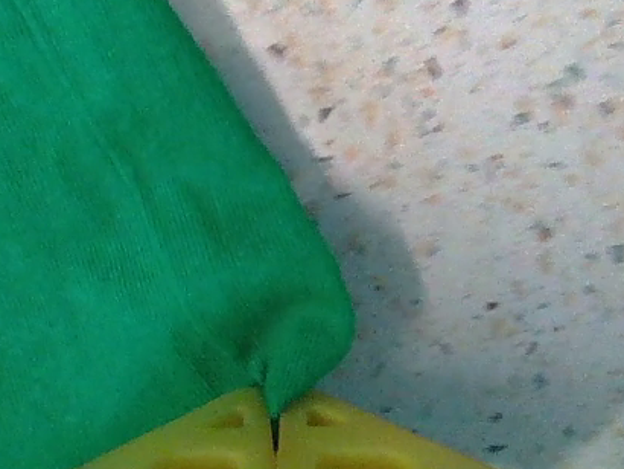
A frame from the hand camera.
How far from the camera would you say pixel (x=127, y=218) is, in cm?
Roughly 9.2 centimeters.
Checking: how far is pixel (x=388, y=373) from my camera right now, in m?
Roughly 0.105 meters.
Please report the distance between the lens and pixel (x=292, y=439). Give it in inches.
Roughly 2.9 inches.
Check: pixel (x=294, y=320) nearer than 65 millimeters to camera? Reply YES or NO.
NO.
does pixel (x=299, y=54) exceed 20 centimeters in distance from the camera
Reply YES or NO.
NO.
